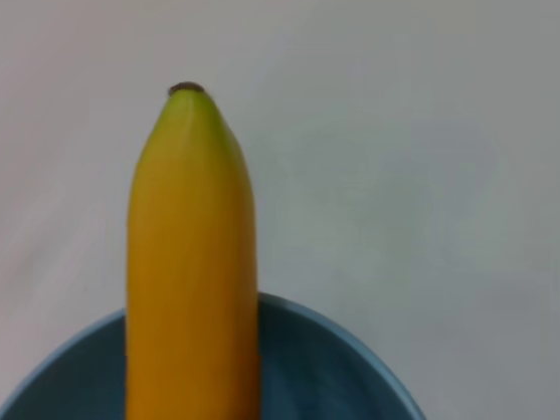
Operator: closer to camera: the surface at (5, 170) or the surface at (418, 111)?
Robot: the surface at (418, 111)
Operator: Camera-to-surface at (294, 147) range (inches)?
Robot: 13.5 inches
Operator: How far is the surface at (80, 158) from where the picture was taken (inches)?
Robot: 15.0 inches
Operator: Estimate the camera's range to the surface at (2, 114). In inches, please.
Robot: 16.5 inches
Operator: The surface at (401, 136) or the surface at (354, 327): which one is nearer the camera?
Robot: the surface at (354, 327)
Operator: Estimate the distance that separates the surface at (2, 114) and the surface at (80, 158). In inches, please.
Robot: 3.2 inches
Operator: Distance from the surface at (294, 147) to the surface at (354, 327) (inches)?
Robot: 4.5 inches
